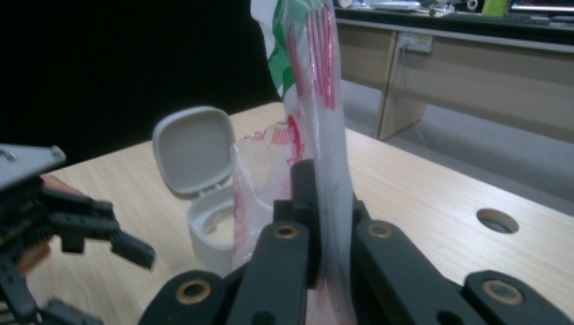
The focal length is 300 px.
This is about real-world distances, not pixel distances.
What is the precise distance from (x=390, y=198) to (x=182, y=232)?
0.298 m

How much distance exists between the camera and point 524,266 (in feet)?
1.104

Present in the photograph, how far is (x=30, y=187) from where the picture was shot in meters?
0.217

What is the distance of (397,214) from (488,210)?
133 mm

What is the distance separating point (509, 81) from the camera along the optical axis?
4.457 ft

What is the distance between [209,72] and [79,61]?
0.976ft

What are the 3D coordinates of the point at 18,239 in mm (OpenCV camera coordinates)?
(-192, 55, 210)

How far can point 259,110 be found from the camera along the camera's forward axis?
717 millimetres

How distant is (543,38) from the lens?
3.546 ft

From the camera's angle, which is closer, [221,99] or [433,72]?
[221,99]

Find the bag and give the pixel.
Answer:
(312, 122)

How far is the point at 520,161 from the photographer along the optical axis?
69.49 inches

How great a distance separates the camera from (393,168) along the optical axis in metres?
0.508

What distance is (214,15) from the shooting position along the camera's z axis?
0.753 m

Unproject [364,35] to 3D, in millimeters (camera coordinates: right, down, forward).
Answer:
(454, -734, 1701)

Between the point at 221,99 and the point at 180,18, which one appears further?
the point at 221,99

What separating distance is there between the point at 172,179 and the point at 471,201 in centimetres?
41.7

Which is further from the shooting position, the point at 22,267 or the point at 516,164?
the point at 516,164
